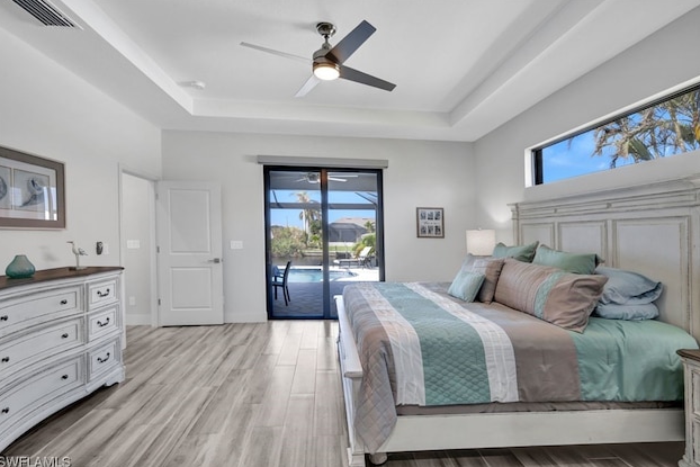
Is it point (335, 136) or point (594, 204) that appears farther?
point (335, 136)

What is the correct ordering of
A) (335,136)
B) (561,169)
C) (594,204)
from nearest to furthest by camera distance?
(594,204) < (561,169) < (335,136)

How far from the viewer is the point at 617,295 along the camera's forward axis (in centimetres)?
198

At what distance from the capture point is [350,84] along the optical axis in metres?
3.39

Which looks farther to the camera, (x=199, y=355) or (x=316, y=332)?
(x=316, y=332)

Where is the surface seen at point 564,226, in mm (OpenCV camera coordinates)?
(2023, -63, 2892)

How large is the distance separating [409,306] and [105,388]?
8.47ft

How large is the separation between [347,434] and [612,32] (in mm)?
3286

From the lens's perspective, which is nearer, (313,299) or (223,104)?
(223,104)

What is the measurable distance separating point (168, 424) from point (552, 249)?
346 cm

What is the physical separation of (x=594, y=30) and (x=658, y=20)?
1.16ft

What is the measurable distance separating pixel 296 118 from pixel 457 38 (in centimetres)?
204

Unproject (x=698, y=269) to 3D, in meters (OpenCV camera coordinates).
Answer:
(2.12, 0.22, 1.85)

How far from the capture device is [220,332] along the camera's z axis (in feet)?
13.1

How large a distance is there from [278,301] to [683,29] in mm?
5048

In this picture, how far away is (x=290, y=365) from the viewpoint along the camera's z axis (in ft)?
9.81

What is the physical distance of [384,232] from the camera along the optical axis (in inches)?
185

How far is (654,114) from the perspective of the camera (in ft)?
7.47

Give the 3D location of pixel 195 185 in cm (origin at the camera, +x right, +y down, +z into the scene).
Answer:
(-211, -66, 425)

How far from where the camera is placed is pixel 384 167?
4576 millimetres

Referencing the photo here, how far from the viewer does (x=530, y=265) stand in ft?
7.91

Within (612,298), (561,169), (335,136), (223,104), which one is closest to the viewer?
(612,298)

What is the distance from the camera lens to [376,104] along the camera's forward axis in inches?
154
